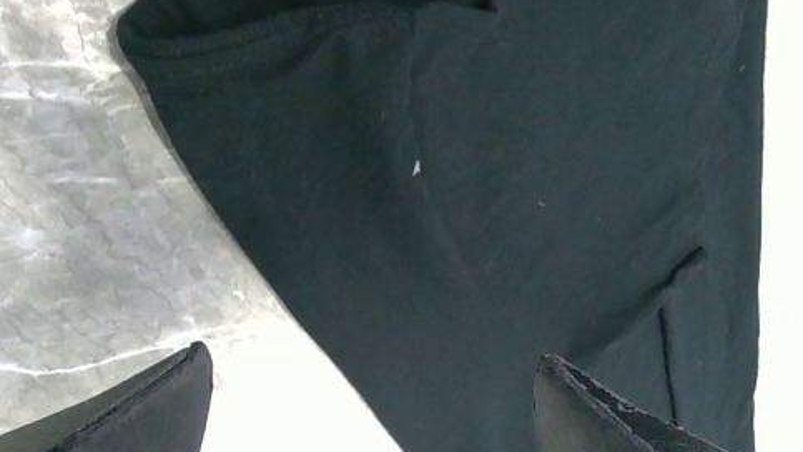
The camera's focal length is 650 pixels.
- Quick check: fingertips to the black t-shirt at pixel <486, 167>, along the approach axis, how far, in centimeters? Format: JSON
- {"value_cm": 15}
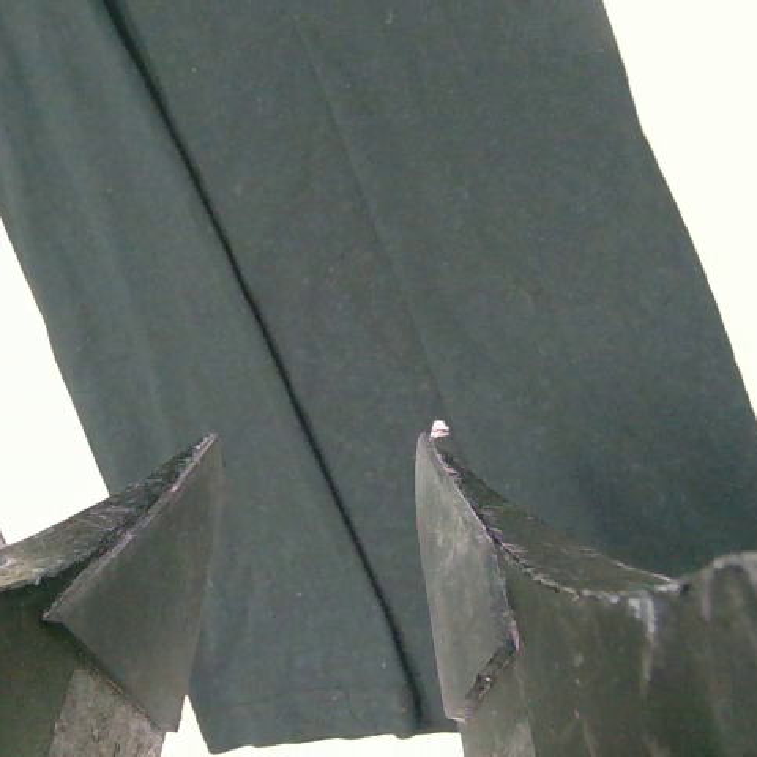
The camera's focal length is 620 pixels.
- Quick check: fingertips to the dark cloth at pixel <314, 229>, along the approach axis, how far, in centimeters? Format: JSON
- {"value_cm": 13}
